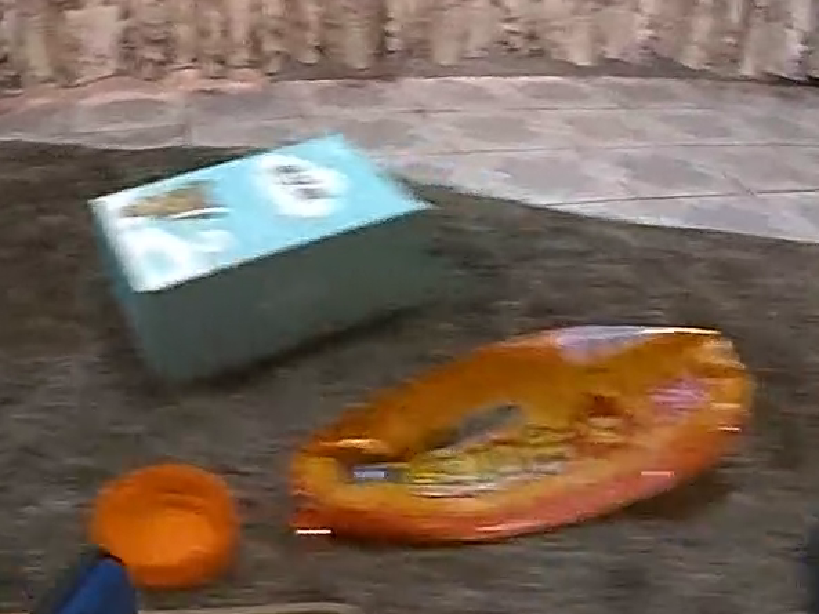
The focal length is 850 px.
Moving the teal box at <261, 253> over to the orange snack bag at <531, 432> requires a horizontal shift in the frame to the right.
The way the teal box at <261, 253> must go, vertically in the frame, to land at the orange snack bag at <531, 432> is down.
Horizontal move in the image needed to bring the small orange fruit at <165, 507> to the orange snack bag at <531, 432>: right.
